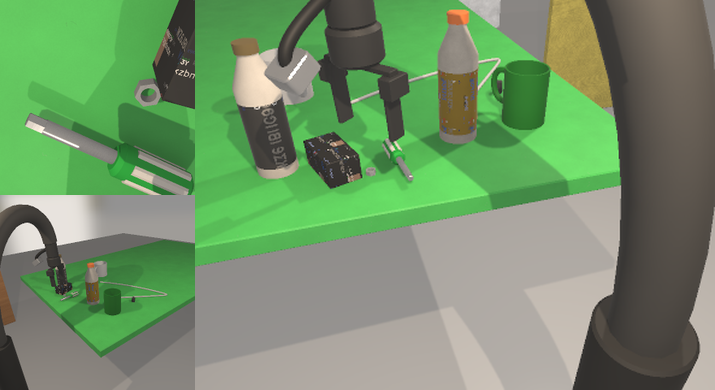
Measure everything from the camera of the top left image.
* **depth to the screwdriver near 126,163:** 197 millimetres
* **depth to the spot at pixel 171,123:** 208 millimetres
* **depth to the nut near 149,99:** 196 millimetres
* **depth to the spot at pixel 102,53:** 187 millimetres
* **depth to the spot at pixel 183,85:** 152 millimetres
